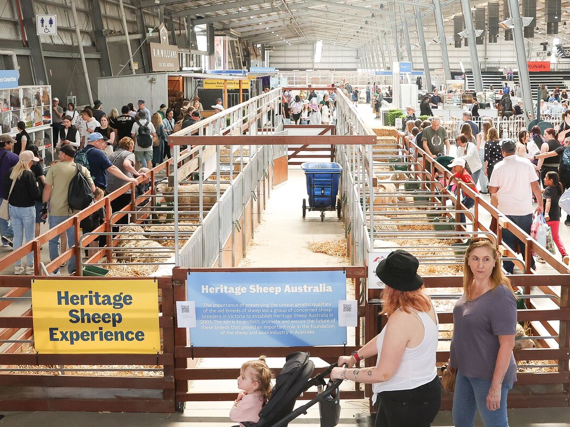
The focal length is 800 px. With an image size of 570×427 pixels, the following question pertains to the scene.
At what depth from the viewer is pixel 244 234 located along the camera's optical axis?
12467 millimetres

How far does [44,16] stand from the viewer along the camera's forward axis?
77.2 feet

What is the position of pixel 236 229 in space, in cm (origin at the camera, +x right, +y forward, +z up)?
(-67, 1125, -23)

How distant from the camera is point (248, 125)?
1245 centimetres

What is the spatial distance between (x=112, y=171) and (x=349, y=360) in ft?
25.0

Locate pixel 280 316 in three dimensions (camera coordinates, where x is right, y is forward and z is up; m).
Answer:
(-0.03, 5.73, -0.74)

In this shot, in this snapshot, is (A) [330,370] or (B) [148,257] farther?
(B) [148,257]

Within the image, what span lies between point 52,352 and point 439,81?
68479 mm

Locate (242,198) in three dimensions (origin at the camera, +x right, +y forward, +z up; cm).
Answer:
(-63, 1198, 22)

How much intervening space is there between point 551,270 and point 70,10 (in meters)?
24.2

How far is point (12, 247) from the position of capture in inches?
470

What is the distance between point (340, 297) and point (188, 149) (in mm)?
9039

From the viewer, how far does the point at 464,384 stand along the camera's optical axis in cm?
435

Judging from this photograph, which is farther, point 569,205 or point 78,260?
point 78,260

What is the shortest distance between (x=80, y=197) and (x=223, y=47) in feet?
131

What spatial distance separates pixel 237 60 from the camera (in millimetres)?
66535

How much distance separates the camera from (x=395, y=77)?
35.0 meters

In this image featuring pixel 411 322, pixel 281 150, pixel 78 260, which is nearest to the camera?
pixel 411 322

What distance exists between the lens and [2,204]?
11.5 meters

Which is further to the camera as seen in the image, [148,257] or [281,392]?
[148,257]

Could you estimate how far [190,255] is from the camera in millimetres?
7828

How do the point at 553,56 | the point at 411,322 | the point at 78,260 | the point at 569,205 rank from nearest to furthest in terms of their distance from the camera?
1. the point at 411,322
2. the point at 569,205
3. the point at 78,260
4. the point at 553,56

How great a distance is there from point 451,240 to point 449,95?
24804 mm
